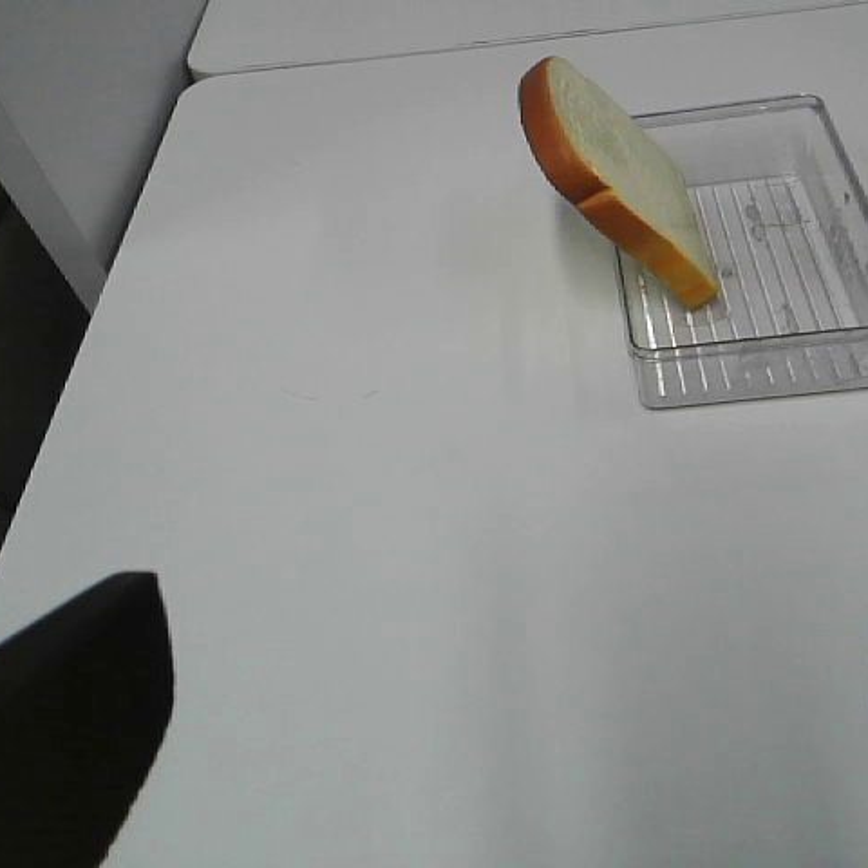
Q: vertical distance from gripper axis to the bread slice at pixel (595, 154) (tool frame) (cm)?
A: Move 2.7 centimeters up.
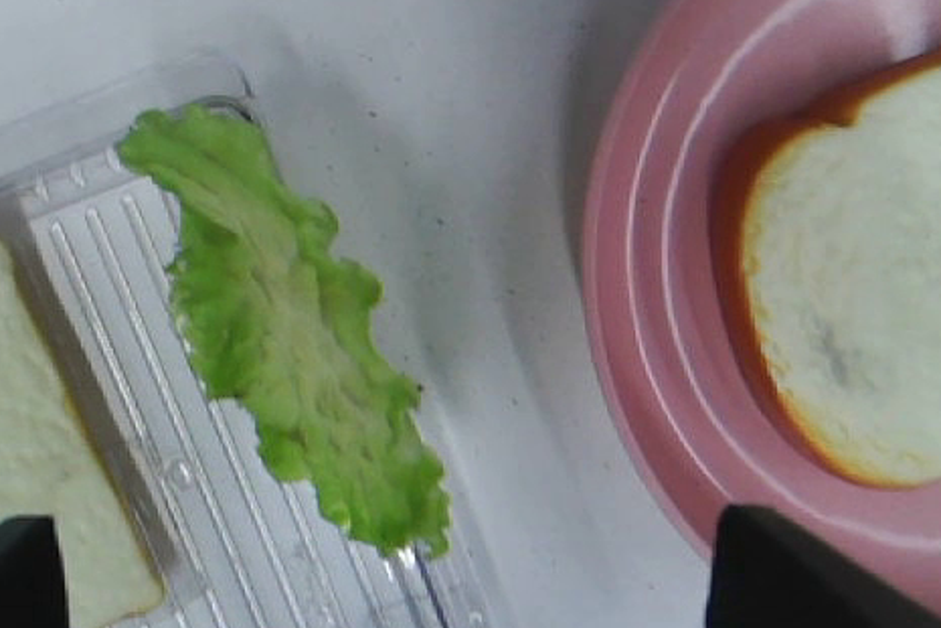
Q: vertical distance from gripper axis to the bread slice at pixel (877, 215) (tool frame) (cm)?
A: Move 1.1 centimeters up.
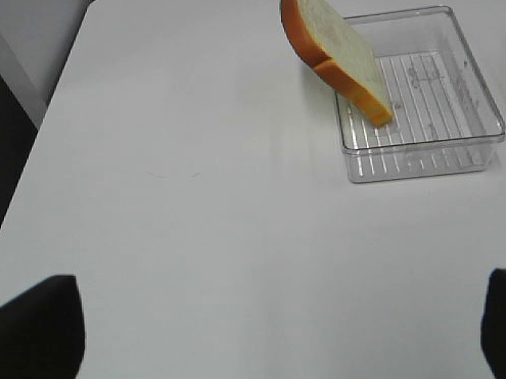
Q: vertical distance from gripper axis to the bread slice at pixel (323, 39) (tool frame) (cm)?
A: Move 2.7 centimeters up.
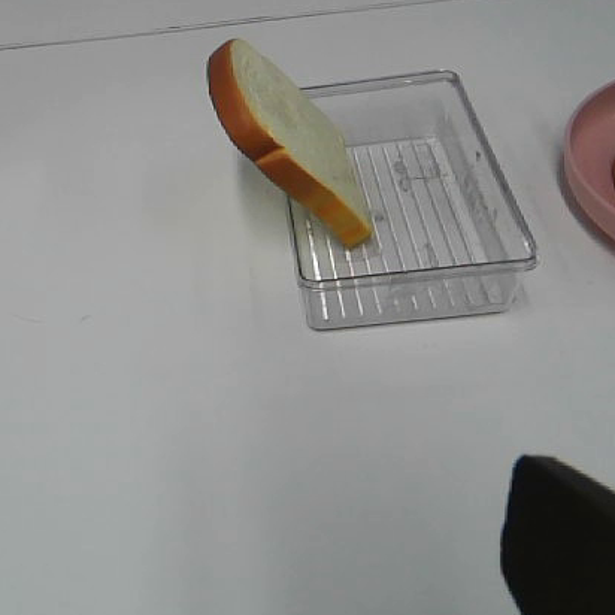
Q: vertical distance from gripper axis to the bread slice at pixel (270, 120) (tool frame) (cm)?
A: Move 2.7 centimeters up.
